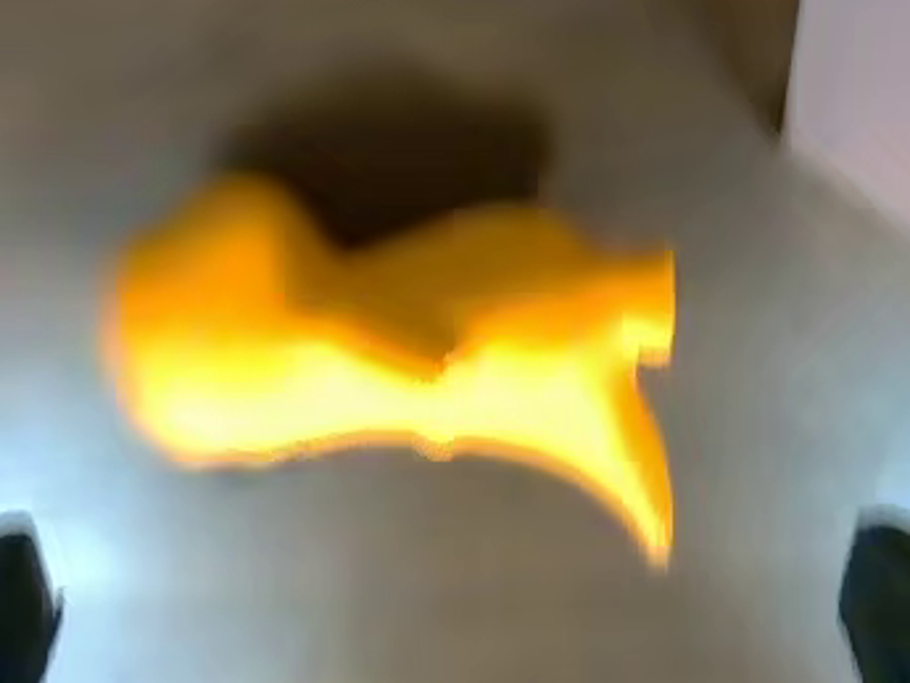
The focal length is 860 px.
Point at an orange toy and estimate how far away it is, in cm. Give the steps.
Position in the image: (449, 341)
Endpoints: (117, 284), (640, 395)
Apparent size = √((640 − 117)² + (395 − 284)²) = 535 px
True size ≈ 12.7 cm
Depth = focal length × true size ÷ apparent size = 860 × 12.7 ÷ 535 = 20.4 cm
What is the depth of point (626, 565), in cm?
27.8
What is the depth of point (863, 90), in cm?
18.4
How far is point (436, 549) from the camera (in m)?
0.279
